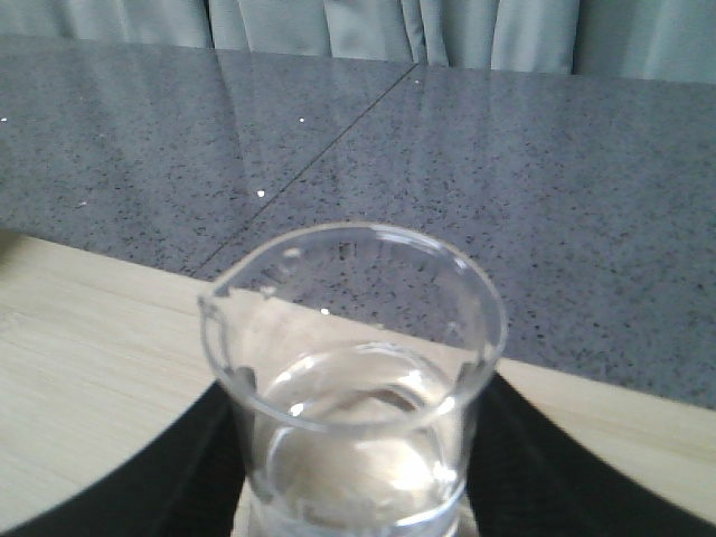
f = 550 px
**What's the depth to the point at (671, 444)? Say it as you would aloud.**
Thirteen centimetres.

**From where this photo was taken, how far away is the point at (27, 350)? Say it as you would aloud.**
Seventeen centimetres.

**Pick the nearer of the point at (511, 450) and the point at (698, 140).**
The point at (511, 450).

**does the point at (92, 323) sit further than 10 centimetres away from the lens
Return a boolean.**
True

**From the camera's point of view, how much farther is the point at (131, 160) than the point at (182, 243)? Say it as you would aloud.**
Eight centimetres.

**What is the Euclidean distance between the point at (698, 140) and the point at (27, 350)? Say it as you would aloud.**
Thirty-four centimetres.

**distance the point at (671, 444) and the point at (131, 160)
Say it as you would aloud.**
Thirty-one centimetres.

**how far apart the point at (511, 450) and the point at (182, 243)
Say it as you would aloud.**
Twenty centimetres.

